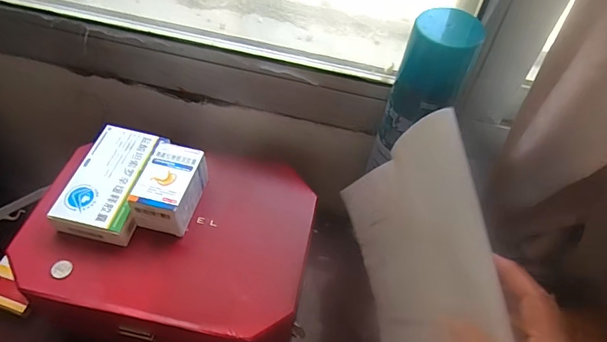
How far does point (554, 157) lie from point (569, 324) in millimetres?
256

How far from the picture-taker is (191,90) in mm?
561

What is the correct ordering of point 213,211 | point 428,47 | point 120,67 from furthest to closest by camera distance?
point 120,67
point 213,211
point 428,47

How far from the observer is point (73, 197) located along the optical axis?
0.438 meters

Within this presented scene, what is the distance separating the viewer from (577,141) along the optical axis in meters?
0.401

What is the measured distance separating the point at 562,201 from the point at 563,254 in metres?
0.079

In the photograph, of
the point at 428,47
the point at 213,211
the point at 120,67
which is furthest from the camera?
the point at 120,67

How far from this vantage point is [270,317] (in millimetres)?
410

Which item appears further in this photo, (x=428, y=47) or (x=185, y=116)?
(x=185, y=116)

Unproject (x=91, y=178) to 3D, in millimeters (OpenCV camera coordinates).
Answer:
(-226, 8, 457)

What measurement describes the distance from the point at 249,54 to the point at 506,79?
11.07 inches

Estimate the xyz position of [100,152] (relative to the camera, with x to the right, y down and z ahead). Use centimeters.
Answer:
(-22.8, -2.0, 48.2)

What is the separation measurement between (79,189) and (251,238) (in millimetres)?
185

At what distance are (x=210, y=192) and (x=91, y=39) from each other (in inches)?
9.16

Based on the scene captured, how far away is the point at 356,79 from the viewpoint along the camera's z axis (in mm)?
485

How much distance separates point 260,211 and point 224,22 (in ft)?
1.099

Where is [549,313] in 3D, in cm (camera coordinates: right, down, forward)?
(15.4, 8.9, 26.9)

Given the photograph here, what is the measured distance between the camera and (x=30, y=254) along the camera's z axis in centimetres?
42.5

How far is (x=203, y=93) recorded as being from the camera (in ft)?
1.841

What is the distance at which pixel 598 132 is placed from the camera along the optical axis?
0.381 m

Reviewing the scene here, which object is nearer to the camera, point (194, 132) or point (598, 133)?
point (598, 133)

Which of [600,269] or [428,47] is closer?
[428,47]

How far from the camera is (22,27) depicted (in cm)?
53.8
